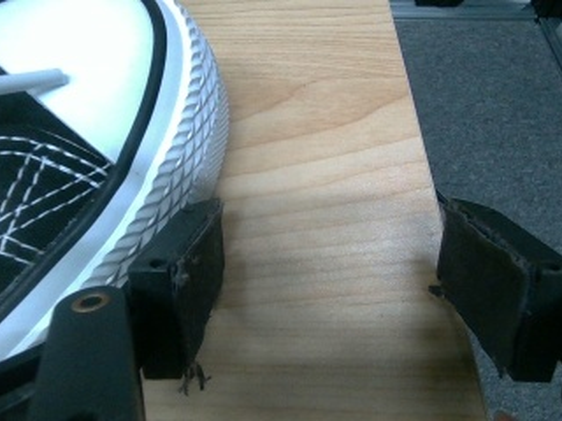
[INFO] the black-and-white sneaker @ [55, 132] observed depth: 8.8 cm.
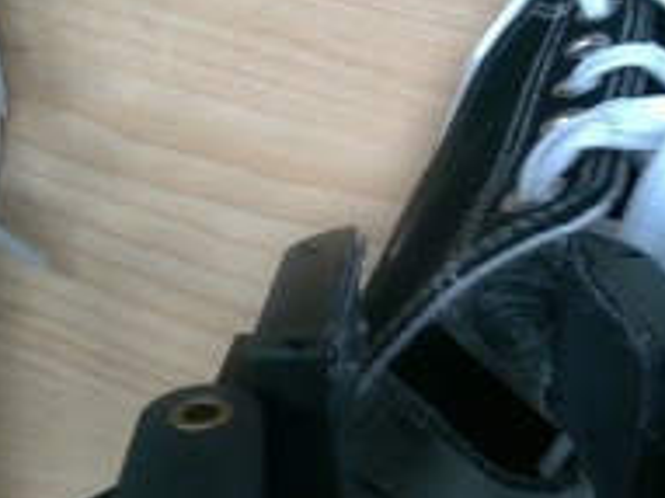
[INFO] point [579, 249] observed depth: 10.0 cm.
